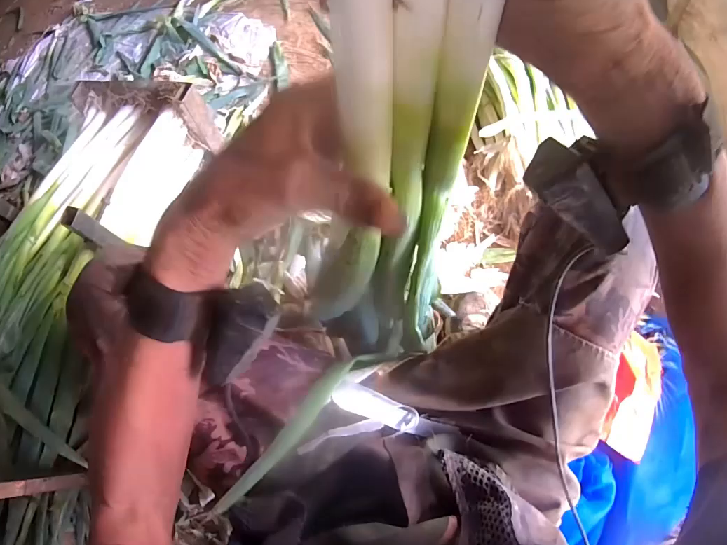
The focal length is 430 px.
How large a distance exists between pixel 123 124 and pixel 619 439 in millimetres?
1065

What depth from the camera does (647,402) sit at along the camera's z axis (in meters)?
0.677

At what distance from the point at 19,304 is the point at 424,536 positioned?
0.565 metres

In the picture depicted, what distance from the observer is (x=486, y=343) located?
445 millimetres

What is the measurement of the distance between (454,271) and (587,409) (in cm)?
49.7

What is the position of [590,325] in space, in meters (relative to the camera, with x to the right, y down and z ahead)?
(0.219, 0.048, 0.371)

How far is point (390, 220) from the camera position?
207 mm

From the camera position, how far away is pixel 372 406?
0.448 m

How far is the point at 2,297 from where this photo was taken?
44.7 centimetres

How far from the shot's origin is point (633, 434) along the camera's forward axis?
0.656 meters

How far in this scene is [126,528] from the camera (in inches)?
8.93

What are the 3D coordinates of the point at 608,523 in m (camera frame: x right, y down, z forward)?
(0.493, 0.475, 0.631)

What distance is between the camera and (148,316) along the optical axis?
233 millimetres

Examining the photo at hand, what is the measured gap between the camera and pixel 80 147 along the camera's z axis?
0.614 m

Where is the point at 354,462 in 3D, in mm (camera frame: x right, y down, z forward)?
(-6, 196, 415)

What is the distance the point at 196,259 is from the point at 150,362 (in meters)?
0.073
